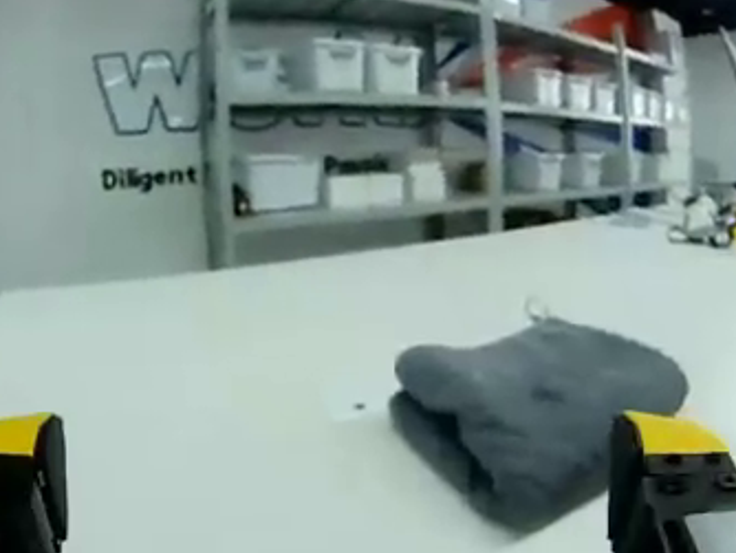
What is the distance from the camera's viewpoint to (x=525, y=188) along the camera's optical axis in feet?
9.903

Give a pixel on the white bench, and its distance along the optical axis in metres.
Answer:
(214,393), 0.414 metres

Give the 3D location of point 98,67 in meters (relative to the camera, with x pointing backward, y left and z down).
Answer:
(-1.967, 1.415, -1.068)

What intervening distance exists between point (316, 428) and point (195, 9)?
2.571m

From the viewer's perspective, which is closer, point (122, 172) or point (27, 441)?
point (27, 441)

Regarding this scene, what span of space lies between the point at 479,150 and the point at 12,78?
2.986m

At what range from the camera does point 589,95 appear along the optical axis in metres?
2.923

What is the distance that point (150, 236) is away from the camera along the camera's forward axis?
2.298 m

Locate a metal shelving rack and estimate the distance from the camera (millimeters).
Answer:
(446, 98), 2331 millimeters

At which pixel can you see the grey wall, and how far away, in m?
(40, 89), 1.812 m

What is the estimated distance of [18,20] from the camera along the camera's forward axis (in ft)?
5.325

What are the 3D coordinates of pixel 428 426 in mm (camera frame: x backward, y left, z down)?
(-359, -49, 121)

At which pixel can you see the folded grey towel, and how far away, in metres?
(540, 410), 0.271 metres

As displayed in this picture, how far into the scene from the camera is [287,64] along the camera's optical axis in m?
2.096

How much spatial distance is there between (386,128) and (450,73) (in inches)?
25.62

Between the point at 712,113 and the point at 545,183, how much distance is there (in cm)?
346.1

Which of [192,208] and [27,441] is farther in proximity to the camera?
[192,208]

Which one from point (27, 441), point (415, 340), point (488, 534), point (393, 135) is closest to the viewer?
point (27, 441)

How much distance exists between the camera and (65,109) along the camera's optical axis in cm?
191.8

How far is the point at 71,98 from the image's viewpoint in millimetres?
1925

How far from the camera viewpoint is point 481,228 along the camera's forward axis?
10.800 ft
